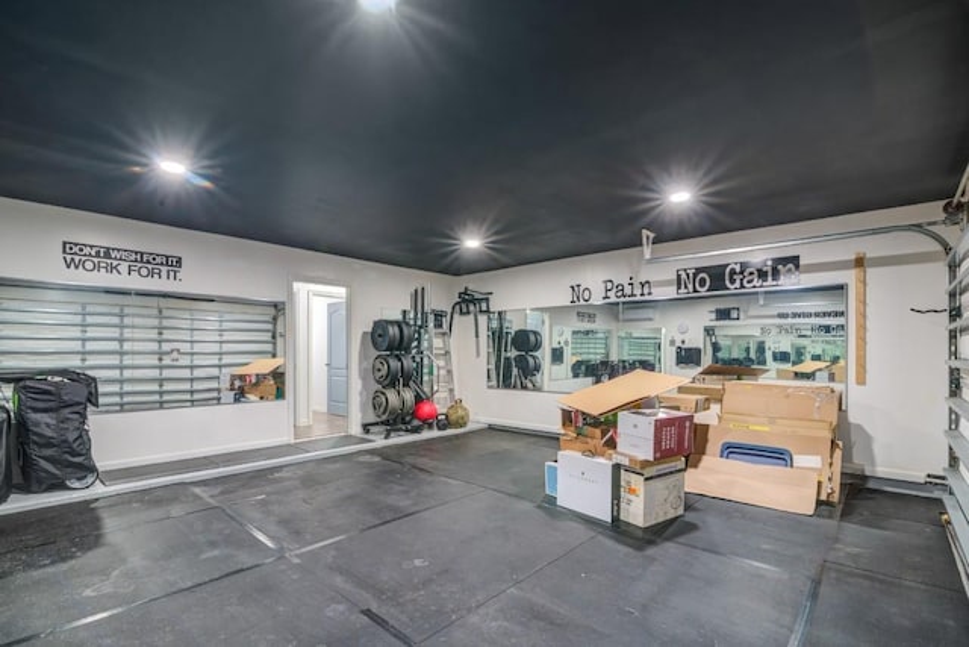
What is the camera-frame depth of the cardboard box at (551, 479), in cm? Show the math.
Opposite edges: (550, 461), (550, 496)
True size parallel to the image plane ~ 31.5 cm
Size in pixels = 496 - 461 = 35 px
Focal length ~ 470 px
Distance = focal length * true size / size in pixels = 470 * 31.5 / 35 = 423.0 cm
